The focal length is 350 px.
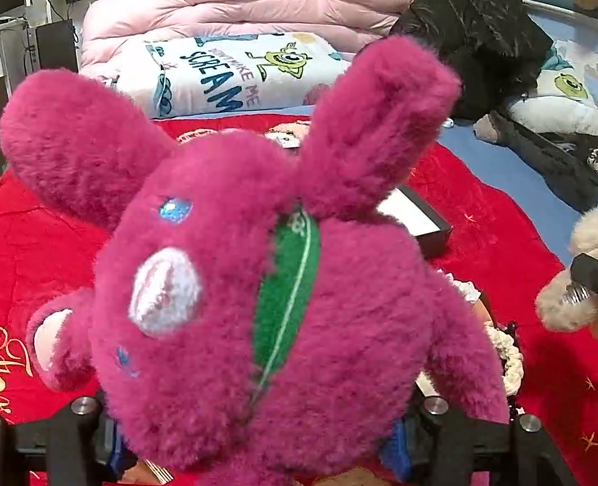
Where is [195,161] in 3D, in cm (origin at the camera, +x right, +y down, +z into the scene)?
(-2.3, -1.8, 7.4)

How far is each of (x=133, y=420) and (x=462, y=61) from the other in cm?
98.7

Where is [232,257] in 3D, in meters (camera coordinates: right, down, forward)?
(-0.013, 0.003, 0.069)

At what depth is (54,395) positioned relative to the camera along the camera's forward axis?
19.4 centimetres

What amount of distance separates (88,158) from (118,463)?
7.7 cm

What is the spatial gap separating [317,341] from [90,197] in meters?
0.067

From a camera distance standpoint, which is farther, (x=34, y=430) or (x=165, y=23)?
(x=165, y=23)

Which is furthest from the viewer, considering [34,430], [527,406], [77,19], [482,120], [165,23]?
[77,19]

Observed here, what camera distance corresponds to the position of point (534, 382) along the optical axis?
0.247m

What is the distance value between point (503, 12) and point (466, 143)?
57.2cm

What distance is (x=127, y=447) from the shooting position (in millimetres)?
66

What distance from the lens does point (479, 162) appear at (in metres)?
0.645

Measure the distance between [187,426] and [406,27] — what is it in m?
0.991

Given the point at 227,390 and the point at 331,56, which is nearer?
the point at 227,390

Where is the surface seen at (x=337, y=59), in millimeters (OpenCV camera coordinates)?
(112, -476, 810)

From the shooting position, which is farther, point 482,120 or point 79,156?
point 482,120

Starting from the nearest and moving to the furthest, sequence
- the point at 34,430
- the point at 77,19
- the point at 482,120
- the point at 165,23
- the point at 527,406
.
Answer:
the point at 34,430 → the point at 527,406 → the point at 482,120 → the point at 165,23 → the point at 77,19

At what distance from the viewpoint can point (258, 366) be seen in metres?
0.069

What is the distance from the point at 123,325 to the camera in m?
0.066

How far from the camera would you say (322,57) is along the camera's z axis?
0.799 meters

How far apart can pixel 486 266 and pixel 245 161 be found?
0.381 m

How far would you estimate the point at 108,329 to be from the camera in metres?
0.067

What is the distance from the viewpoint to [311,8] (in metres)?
0.932
